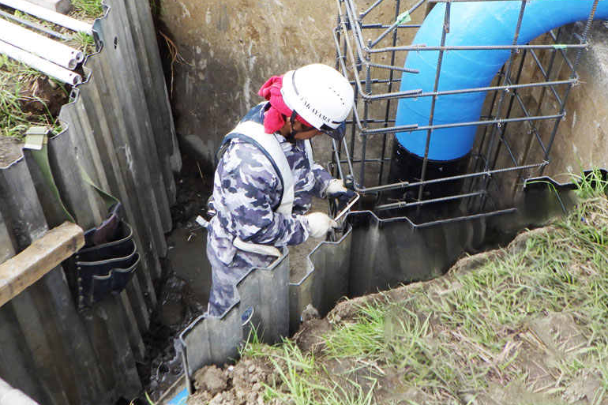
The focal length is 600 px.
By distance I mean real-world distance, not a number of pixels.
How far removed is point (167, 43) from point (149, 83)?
2.72ft

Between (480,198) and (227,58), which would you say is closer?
(480,198)

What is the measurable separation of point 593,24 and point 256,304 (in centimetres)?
331

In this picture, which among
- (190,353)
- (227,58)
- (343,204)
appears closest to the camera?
(190,353)

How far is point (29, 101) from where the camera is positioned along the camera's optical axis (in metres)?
4.28

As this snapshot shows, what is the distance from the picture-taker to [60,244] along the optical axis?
3.76m

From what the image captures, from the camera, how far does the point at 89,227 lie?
4180mm

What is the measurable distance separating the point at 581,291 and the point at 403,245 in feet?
3.89

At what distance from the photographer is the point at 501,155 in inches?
227

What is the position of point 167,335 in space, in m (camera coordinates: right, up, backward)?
(-1.19, -1.17, -5.54)

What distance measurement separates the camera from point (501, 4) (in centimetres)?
380

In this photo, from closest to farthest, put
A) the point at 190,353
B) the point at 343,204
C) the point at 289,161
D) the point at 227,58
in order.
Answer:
1. the point at 190,353
2. the point at 289,161
3. the point at 343,204
4. the point at 227,58

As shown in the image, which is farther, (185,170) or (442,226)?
(185,170)

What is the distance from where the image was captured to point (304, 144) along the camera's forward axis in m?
4.03

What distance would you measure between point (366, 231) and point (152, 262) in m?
2.41

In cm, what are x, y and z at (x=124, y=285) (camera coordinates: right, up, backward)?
(-123, -56, -432)

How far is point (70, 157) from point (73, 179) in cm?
15

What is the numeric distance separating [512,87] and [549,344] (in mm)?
1556

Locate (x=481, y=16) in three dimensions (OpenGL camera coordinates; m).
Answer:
(1.18, 1.23, -3.85)

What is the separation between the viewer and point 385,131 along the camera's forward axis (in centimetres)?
401

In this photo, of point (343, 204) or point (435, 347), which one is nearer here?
point (435, 347)

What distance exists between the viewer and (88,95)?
418 cm

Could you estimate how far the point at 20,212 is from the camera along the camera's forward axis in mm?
3608
